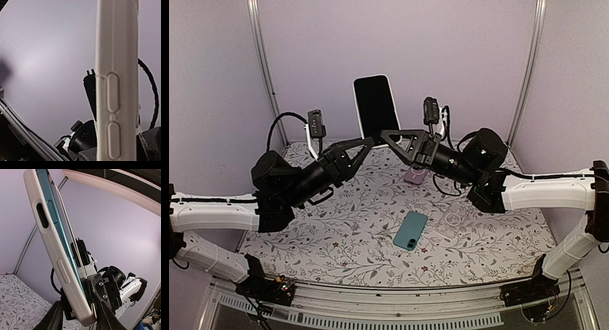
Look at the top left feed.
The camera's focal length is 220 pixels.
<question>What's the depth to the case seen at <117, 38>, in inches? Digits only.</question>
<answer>2.7</answer>
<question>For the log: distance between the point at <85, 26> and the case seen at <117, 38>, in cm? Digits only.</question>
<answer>62.6</answer>
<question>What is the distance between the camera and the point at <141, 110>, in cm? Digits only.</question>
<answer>65.9</answer>
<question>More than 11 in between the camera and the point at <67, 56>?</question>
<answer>yes</answer>
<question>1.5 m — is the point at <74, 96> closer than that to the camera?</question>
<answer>yes</answer>
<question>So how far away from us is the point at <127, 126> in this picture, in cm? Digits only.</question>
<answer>6.8</answer>
